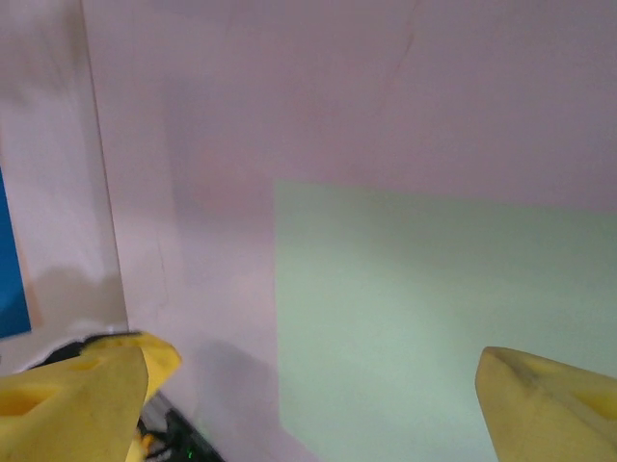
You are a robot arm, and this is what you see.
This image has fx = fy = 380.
Tell me by how much the point at (406, 85) is farther from the camera than the point at (603, 171). In mm, please.
Answer:
approx. 49 millimetres
Using depth, how far is the point at (440, 178) from the point at (416, 355)? In mm, please.
Answer:
approx. 90 millimetres
Find the distance between the point at (416, 355) and the camera. In mm, please.
Answer:
approx. 191 millimetres
What's the camera depth reading for the point at (440, 178)? In mm, please.
Answer:
approx. 167 millimetres
For this image, determine the depth of the point at (592, 423). In mm, please.
Answer:
approx. 59 millimetres
Is the point at (491, 186) or is the point at (44, 57) the farther one from the camera?
Answer:
the point at (44, 57)
